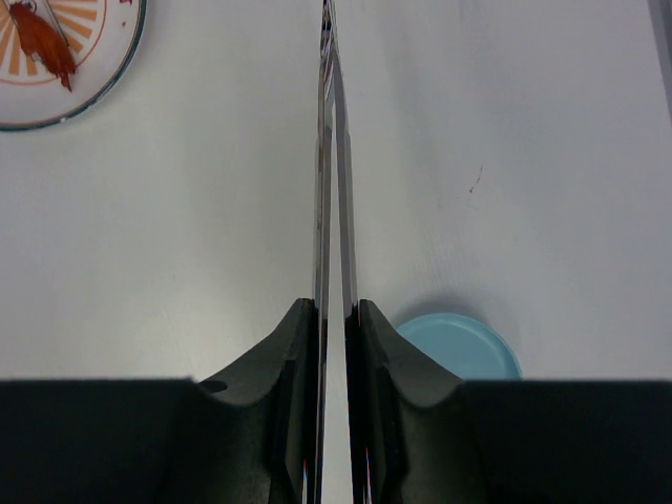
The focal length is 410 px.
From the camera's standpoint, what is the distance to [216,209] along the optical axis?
1.061ft

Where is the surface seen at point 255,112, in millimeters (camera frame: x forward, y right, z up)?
(320, -66, 112)

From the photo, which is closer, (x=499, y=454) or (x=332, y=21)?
(x=499, y=454)

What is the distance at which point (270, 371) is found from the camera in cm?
8.4

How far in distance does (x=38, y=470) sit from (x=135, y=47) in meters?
0.339

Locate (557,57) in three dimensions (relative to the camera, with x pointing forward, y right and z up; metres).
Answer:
(0.328, 0.175, 0.161)

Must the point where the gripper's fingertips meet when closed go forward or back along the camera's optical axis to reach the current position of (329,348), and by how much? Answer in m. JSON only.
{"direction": "forward", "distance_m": 0.185}

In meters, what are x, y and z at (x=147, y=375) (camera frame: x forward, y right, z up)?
(0.330, -0.156, -0.096)

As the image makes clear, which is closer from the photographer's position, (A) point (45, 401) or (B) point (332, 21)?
(A) point (45, 401)

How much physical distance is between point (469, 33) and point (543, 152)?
112 millimetres

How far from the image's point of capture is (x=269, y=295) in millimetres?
330

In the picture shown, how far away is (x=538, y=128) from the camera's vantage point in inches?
13.05

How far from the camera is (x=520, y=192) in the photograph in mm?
334

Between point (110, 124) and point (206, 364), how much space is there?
203 mm

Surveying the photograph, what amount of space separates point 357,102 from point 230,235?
0.477 feet

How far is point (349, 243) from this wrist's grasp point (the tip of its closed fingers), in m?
0.183

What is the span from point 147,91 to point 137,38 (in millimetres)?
37

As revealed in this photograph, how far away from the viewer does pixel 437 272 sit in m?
0.335

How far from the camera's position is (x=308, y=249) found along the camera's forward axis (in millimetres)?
329

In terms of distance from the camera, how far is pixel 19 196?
315mm

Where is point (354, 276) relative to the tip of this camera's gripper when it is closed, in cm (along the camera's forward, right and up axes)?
(18.2, 1.3, 0.3)

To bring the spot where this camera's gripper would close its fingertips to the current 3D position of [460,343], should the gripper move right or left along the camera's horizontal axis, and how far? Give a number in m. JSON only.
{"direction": "right", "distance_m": 0.099}

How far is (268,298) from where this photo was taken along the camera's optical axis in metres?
0.330

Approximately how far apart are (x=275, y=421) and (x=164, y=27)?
0.337 metres

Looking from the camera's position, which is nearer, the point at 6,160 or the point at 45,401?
the point at 45,401
